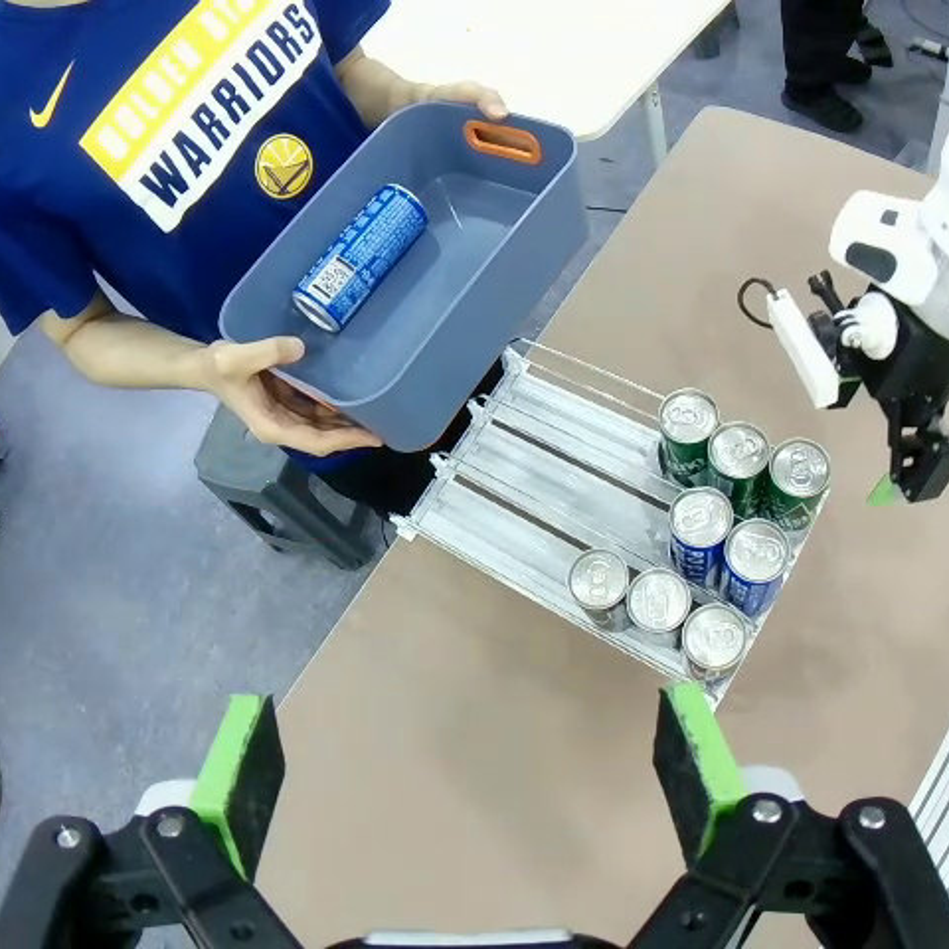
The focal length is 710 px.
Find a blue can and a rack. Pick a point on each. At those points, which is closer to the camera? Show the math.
Blue can: pixel (758, 552), depth ~ 51.9 cm
Rack: pixel (552, 475), depth ~ 74.7 cm
Comparison: 51.9 < 74.7
Closer to the camera: blue can
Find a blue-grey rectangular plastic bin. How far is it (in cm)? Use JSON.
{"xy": [495, 186], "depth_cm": 60.8}
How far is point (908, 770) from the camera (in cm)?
53.0
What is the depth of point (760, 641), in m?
0.623
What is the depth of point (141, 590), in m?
1.959
